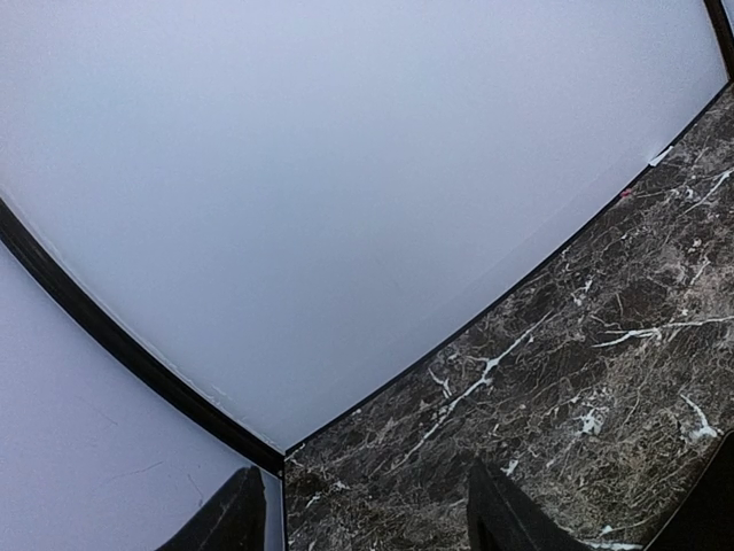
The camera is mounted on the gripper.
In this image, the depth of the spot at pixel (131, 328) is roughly 51.1 cm.
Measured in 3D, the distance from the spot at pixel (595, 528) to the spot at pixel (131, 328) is 61.3 cm.
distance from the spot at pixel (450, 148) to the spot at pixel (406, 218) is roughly 10.9 cm
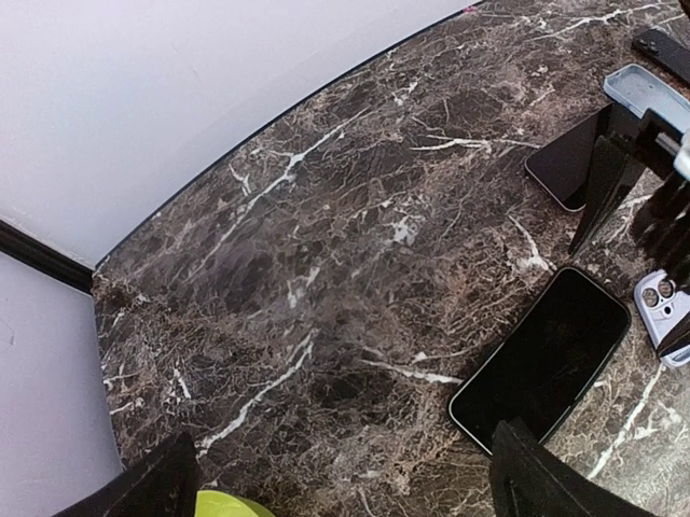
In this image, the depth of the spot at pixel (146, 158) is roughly 43.8 cm.
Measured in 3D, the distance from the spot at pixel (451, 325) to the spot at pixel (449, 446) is 9.3 cm.
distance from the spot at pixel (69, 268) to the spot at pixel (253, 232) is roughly 34.4 cm
